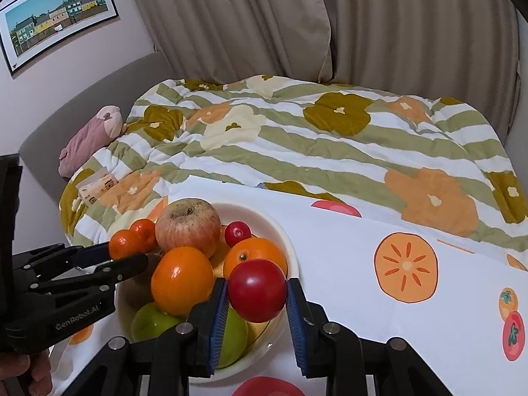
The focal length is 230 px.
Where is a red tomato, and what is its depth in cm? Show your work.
Pixel: (257, 284)
Endpoints: (227, 290), (286, 290)
Size in the image = 286 - 227 = 59 px
Physical size: about 3.1 cm
Distance from the camera = focal length * physical size / size in the image = 230 * 3.1 / 59 = 12.1 cm
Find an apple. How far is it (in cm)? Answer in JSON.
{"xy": [187, 222], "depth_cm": 20.9}
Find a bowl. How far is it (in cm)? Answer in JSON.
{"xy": [263, 335], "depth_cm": 17.2}
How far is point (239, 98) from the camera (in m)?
0.928
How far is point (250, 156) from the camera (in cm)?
68.0
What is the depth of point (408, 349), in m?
0.060
